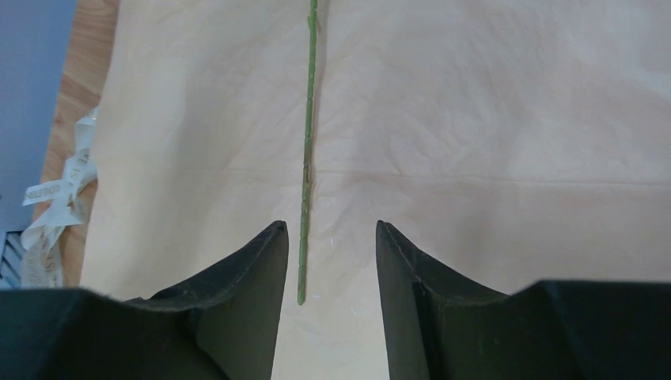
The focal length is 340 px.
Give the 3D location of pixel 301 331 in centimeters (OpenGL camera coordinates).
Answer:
(-2.4, -11.0, -25.9)

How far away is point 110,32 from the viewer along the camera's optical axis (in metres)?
0.403

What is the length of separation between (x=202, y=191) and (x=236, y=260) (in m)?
0.236

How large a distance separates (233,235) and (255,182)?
5.2 centimetres

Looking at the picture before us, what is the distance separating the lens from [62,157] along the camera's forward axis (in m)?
0.454

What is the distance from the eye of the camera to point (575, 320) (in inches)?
1.26

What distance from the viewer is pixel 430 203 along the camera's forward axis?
21.3 centimetres

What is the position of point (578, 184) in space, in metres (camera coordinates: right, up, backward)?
(0.129, 0.002, -0.176)

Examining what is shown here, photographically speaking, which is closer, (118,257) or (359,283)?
(359,283)

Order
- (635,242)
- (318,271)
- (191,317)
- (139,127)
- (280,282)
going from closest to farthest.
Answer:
(191,317), (280,282), (635,242), (318,271), (139,127)

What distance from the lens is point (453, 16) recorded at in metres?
0.209

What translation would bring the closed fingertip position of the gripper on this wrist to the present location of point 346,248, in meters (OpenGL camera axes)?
(0.016, -0.025, -0.092)

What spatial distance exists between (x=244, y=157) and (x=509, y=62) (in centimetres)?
20.7

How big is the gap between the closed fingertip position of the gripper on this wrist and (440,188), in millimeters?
97

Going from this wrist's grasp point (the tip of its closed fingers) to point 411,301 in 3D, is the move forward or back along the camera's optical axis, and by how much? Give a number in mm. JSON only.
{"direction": "back", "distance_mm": 72}

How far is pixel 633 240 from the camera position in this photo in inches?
6.47

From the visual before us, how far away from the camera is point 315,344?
9.95 inches

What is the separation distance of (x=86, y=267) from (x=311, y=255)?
0.326 meters

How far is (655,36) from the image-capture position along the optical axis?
0.534 ft

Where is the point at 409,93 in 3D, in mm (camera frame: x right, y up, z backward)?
(51, 62, -222)

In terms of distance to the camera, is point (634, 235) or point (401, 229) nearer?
point (634, 235)

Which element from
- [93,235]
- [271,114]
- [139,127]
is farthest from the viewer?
[93,235]

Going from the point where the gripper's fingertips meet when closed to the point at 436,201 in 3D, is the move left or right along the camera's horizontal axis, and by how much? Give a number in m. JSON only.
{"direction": "right", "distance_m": 0.071}

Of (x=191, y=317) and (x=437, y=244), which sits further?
(x=437, y=244)

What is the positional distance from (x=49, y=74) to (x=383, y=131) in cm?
51.5

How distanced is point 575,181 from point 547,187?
0.013 metres

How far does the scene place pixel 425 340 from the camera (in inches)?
2.63
